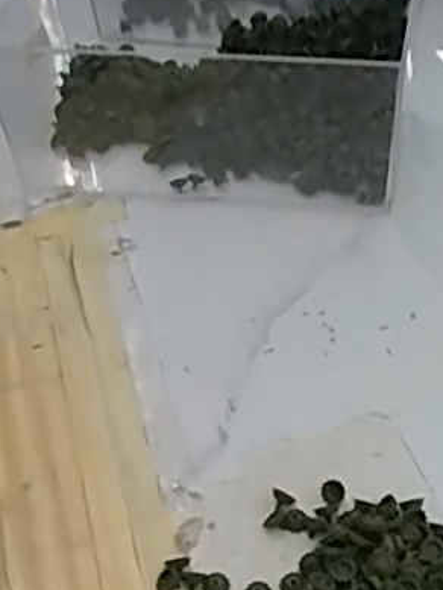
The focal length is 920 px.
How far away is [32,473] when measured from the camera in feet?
1.01

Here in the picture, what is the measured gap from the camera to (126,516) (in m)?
0.30

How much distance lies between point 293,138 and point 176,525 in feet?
0.64

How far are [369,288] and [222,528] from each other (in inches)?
4.79

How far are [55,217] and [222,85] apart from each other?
99mm

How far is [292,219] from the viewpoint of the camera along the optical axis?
0.41 meters

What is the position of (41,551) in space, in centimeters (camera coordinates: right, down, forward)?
(-5.7, 8.1, 28.6)

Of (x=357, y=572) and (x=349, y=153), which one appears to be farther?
(x=349, y=153)

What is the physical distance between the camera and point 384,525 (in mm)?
281

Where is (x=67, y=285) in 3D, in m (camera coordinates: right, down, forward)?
(-0.063, -0.003, 0.383)

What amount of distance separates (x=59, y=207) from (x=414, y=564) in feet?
0.78

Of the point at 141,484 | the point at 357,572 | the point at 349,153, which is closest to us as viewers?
the point at 357,572

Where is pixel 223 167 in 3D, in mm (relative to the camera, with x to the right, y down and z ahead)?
(1, -57, 424)

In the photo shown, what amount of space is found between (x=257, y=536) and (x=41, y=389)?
0.10 m

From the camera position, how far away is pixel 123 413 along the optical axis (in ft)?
1.08

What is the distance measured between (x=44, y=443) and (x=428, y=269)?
16.6cm

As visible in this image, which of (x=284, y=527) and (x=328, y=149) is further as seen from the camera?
(x=328, y=149)

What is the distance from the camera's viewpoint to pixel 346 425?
12.56 inches

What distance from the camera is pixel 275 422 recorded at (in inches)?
12.79

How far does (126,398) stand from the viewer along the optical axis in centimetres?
33.6

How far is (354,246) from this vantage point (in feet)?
1.27

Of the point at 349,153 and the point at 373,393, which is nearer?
the point at 373,393

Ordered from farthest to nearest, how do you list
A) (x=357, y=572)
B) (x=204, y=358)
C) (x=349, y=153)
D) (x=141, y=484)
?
1. (x=349, y=153)
2. (x=204, y=358)
3. (x=141, y=484)
4. (x=357, y=572)
